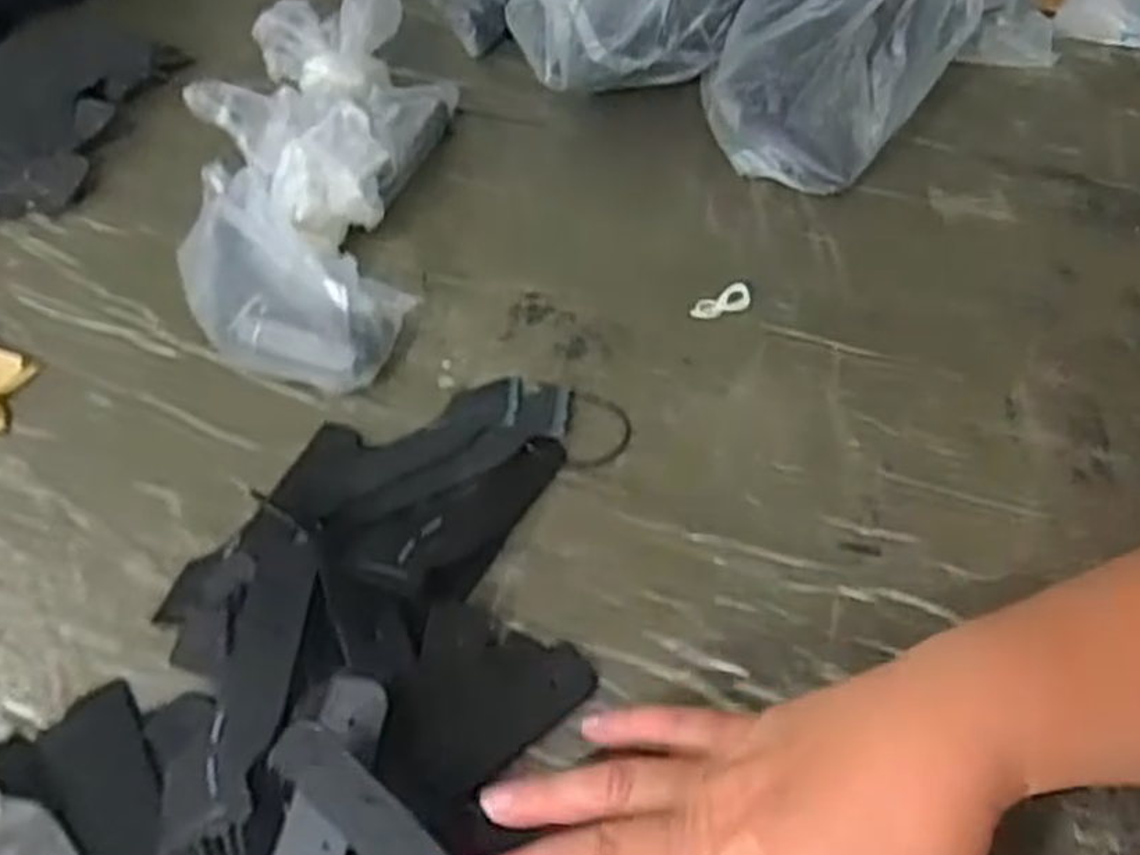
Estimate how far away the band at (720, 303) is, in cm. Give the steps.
Edges: (690, 317), (750, 287)
Actual size ≈ 3.7 cm
Apparent size = √((750 − 690)² + (317 − 287)²) = 67 px
Focal length ≈ 1070 px
Distance from the camera = focal length × actual size ÷ apparent size = 1070 × 3.7 ÷ 67 = 59.1 cm
